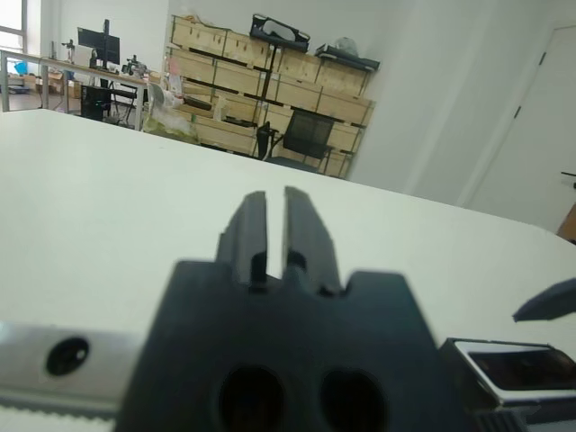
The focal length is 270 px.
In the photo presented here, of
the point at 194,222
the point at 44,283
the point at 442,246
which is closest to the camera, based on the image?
the point at 44,283

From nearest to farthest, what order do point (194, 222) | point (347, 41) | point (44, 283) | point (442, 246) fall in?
point (44, 283) → point (194, 222) → point (442, 246) → point (347, 41)

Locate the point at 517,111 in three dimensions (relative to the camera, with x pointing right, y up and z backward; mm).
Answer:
(2252, 975, -2381)

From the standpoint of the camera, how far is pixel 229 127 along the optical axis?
2333mm

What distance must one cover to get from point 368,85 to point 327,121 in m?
0.59

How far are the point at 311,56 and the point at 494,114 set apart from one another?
179.2 centimetres

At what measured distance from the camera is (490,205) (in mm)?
2511

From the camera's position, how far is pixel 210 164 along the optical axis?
20.64 inches

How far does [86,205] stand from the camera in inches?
10.34

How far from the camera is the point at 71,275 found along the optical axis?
0.568ft

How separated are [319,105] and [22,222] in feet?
7.82

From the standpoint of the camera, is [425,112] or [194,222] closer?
[194,222]

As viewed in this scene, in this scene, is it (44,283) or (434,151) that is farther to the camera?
(434,151)

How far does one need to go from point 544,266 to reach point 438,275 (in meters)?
0.29

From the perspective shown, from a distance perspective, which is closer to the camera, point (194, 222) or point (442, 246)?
point (194, 222)

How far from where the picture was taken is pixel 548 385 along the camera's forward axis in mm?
157

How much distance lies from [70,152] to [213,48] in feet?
7.34

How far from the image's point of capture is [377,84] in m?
2.40

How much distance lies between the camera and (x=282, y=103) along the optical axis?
230.6 cm

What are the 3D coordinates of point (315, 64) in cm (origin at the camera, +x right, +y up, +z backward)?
(36.2, 128.3, -222.4)

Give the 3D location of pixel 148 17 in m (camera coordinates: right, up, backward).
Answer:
(-1.291, 2.094, -2.752)

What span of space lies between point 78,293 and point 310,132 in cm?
228.1

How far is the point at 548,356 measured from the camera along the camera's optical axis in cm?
18.3
